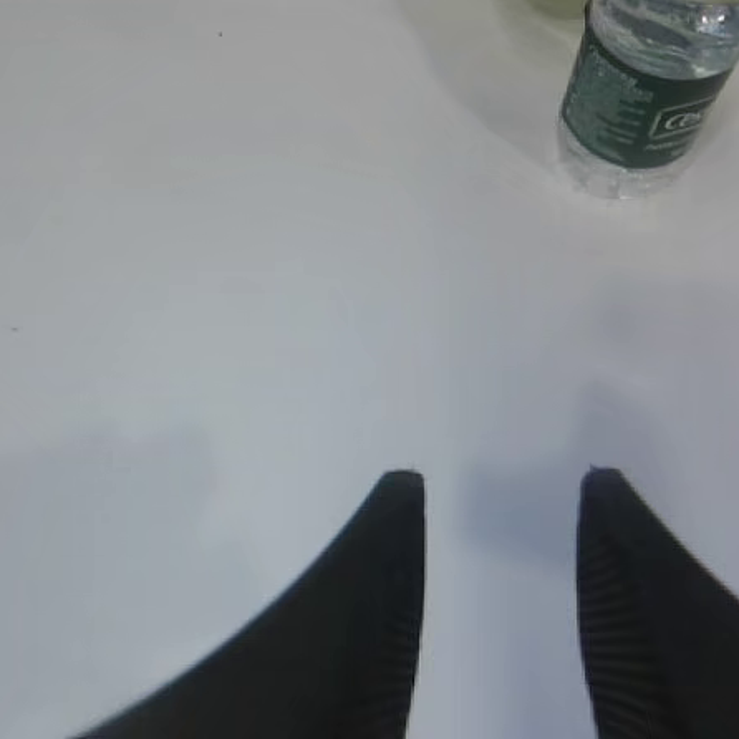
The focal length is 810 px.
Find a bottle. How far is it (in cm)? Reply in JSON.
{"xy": [676, 10], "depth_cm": 26.7}
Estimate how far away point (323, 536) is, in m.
0.294
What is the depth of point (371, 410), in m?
0.314
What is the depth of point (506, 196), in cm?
36.1
